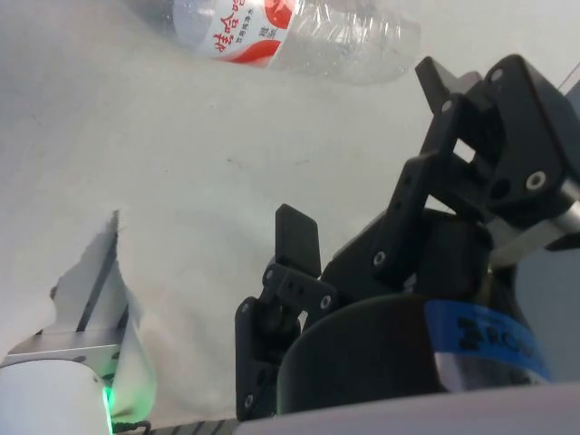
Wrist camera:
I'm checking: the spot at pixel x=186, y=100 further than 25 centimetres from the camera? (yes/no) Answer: yes
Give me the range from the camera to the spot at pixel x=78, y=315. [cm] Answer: about 52.9 centimetres
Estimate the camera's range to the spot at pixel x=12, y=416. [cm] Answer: about 49.4 centimetres
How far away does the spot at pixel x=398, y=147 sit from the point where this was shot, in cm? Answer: about 54.9 centimetres
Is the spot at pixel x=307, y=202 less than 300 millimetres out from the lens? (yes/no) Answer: no
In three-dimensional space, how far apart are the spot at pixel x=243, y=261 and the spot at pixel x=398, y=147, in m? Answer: about 0.196 metres
